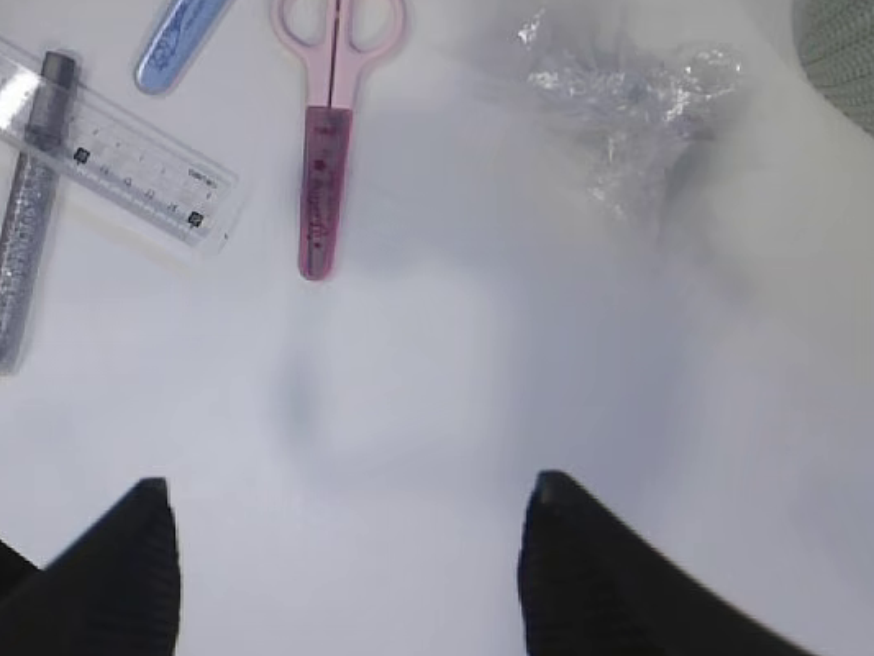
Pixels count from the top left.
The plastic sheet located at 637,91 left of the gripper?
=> no
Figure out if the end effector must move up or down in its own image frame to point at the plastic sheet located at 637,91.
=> up
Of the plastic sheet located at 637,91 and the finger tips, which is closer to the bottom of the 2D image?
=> the finger tips
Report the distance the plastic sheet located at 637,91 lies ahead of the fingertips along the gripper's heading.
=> 9.1 in
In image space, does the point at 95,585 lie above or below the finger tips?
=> below
